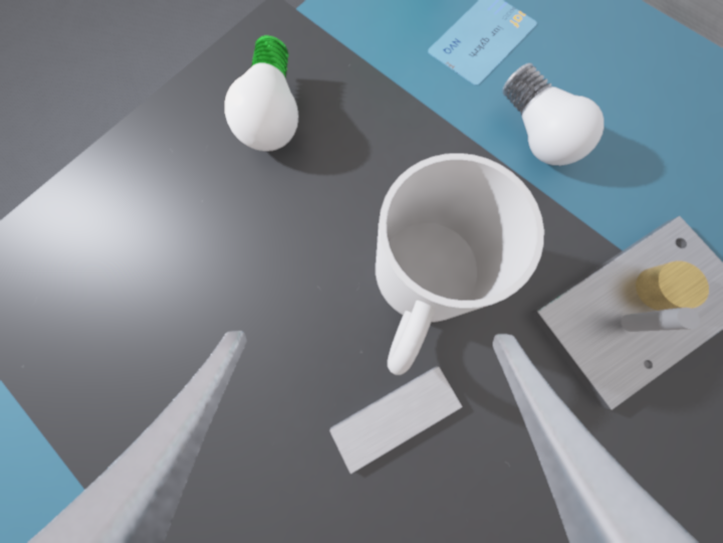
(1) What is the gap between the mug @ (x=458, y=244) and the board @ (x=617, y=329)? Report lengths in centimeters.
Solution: 3.9
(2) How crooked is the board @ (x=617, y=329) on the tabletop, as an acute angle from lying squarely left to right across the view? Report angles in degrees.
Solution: 32
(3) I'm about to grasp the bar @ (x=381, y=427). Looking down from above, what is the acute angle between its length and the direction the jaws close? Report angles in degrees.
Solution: 30
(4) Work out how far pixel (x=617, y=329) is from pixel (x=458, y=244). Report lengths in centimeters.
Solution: 11.5
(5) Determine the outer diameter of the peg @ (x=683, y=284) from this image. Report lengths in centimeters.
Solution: 3.0
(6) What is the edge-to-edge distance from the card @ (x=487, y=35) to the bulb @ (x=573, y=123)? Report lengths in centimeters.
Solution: 2.7
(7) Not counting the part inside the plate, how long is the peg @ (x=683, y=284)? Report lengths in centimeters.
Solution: 1.8
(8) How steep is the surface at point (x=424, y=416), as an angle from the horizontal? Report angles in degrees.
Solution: 0
